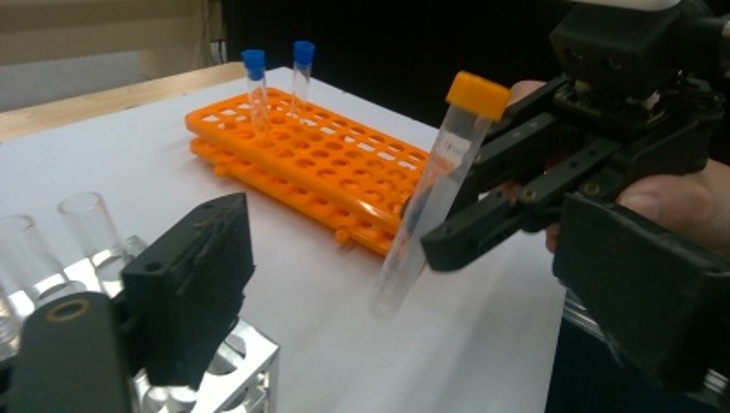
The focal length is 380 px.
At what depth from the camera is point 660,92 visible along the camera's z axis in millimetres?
149

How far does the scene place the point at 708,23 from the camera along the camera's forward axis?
0.123 m

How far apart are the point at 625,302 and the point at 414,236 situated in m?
0.089

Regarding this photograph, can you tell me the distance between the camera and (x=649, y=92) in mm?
141

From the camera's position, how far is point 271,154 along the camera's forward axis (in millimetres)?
321

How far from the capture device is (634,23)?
0.428ft

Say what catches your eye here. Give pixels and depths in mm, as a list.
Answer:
- orange screw cap (479, 95): 126 mm

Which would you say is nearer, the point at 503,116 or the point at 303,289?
the point at 503,116

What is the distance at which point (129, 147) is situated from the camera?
376 mm

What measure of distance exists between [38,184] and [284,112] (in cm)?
22.2

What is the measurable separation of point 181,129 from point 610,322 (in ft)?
1.447

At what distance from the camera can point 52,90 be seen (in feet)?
5.605

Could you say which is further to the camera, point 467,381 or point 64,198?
point 64,198

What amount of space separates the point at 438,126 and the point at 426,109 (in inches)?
2.60

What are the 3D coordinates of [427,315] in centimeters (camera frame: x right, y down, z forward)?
(4.7, 8.1, 27.6)

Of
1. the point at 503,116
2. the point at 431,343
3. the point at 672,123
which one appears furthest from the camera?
the point at 431,343

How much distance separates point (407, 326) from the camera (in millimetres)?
266

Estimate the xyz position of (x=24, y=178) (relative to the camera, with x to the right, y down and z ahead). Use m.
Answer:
(-0.288, -0.024, 0.314)
